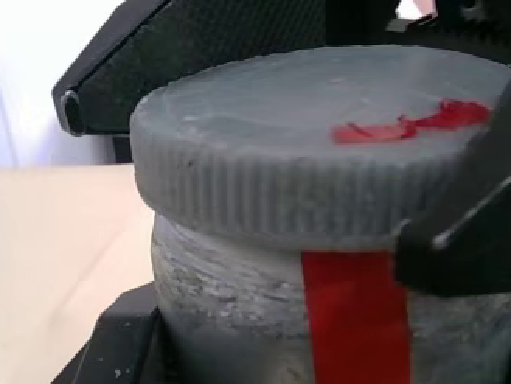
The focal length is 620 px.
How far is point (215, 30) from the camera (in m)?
0.087
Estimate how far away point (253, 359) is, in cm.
6.7
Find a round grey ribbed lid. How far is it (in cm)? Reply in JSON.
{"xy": [239, 151], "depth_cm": 5.8}
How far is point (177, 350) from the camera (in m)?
0.077
